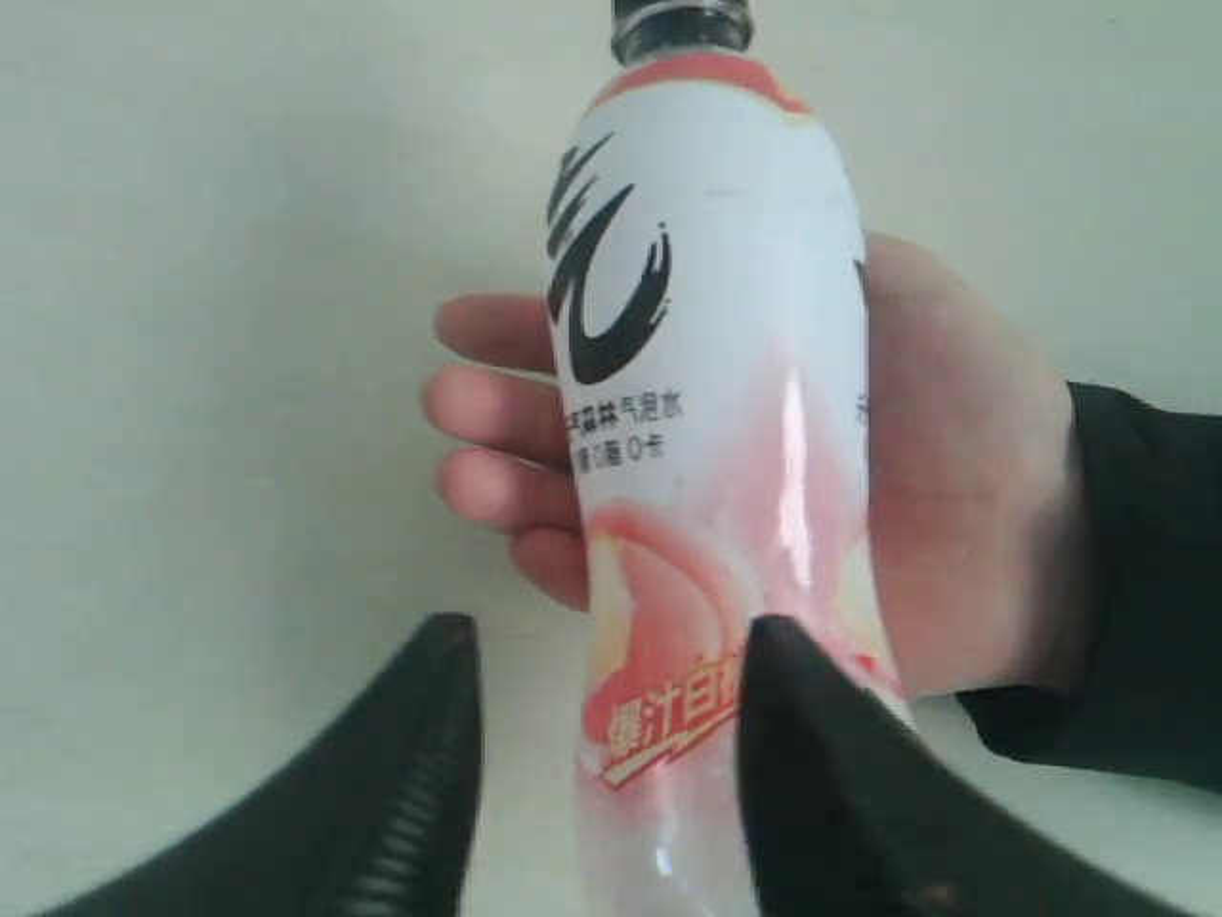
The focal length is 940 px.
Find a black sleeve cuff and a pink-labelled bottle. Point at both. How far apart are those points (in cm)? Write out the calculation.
Black sleeve cuff: pixel (1142, 715), depth ≈ 20.7 cm
Pink-labelled bottle: pixel (707, 243), depth ≈ 16.5 cm
Difference in the image plane ≈ 13.7 cm
Depth difference = 20.7 - 16.5 = 4.2 cm
Straight-line distance = √(difference in the image plane² + depth difference²) = √(13.7² + 4.2²) = 14.3 cm
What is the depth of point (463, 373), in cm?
20.8
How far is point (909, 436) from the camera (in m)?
0.208
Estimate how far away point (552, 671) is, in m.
0.270
